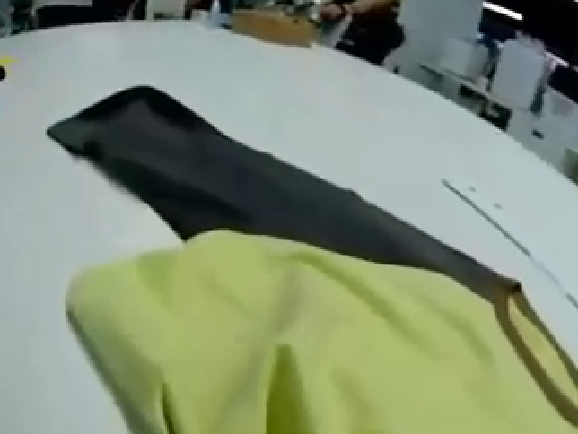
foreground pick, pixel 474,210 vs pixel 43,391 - pixel 43,391
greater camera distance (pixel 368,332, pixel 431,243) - pixel 431,243
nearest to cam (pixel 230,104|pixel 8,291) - pixel 8,291
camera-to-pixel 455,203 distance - 34.0 centimetres
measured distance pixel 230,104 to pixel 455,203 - 26.7 centimetres
